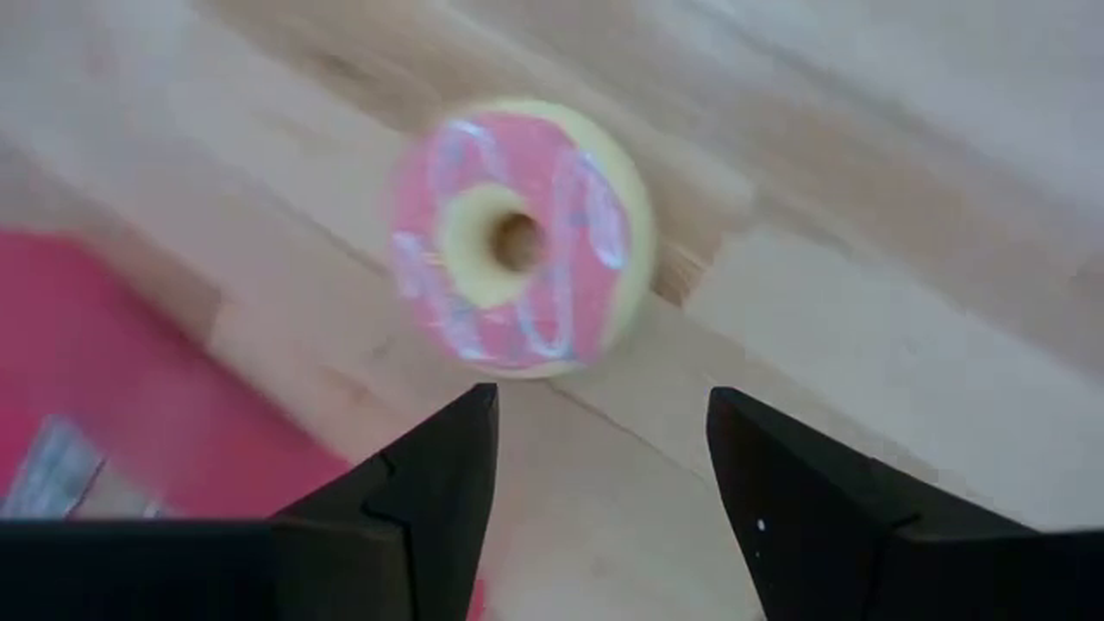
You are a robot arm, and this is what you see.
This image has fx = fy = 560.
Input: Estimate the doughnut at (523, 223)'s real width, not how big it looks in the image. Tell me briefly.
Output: The doughnut at (523, 223) is approximately 7.6cm in width.
